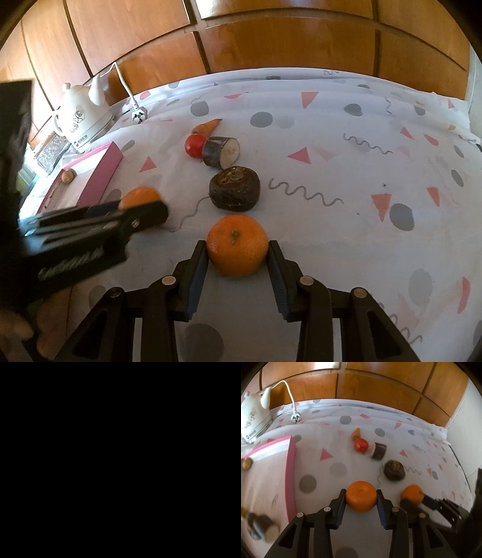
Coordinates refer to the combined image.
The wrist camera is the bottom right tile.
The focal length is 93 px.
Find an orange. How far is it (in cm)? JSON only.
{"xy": [361, 496], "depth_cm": 9.8}
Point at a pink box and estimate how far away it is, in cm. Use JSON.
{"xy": [291, 470], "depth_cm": 11.6}
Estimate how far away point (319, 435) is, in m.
0.182
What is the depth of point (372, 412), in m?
0.297
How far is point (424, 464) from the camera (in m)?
0.215
